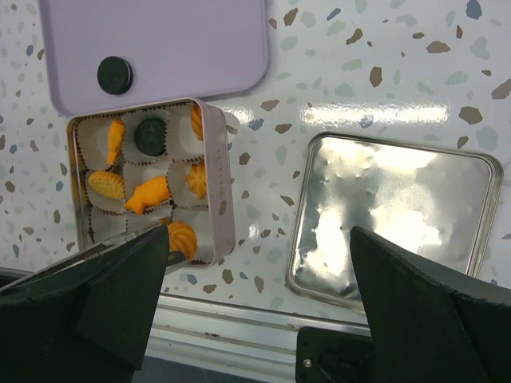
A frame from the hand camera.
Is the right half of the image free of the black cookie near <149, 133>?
yes
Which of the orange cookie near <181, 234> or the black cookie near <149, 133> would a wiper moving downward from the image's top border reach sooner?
the black cookie
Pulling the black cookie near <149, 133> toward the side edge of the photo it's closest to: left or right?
left
